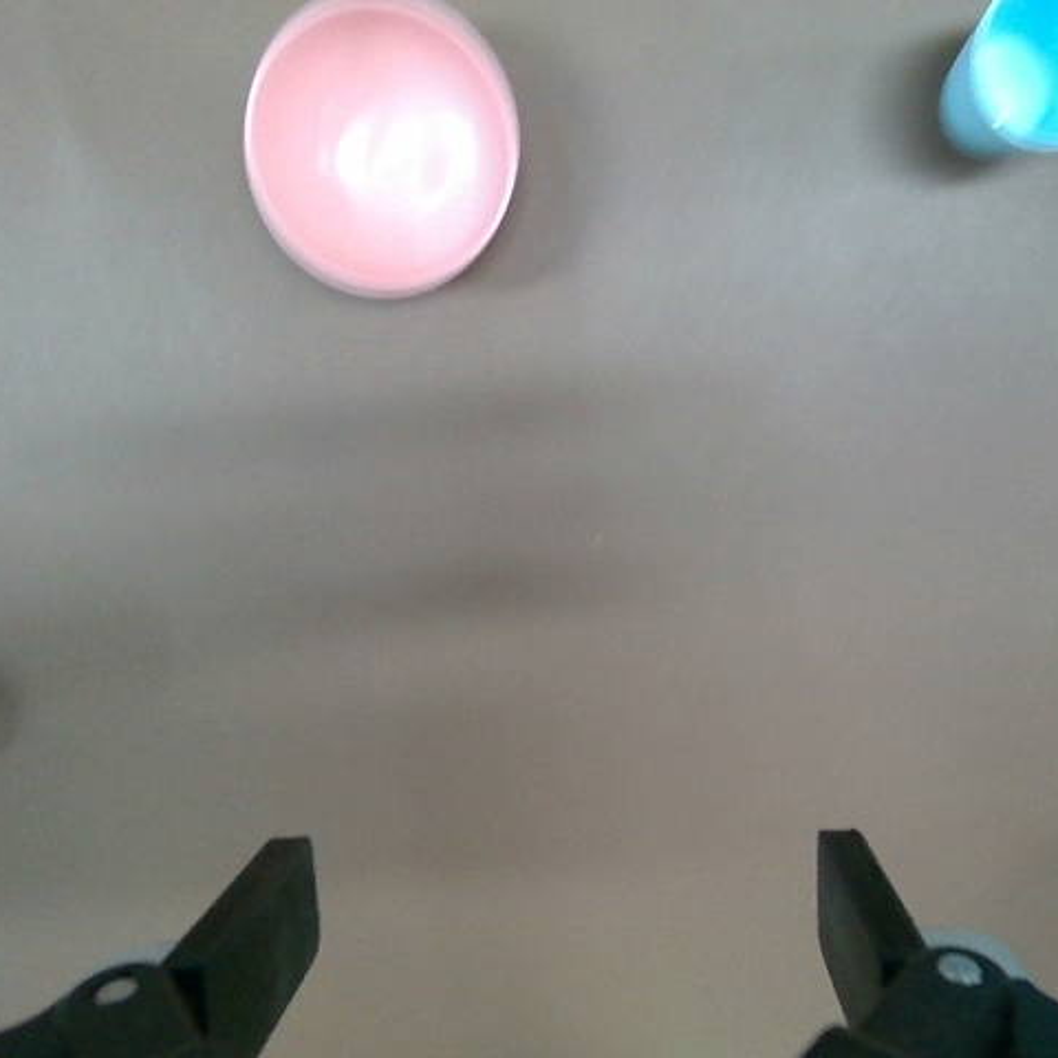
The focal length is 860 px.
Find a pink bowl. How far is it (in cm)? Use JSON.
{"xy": [380, 115], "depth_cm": 44.5}
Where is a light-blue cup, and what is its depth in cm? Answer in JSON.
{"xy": [1050, 71], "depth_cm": 42.5}
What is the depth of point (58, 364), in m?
0.498
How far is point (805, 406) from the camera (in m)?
0.482
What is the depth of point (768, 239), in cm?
46.0
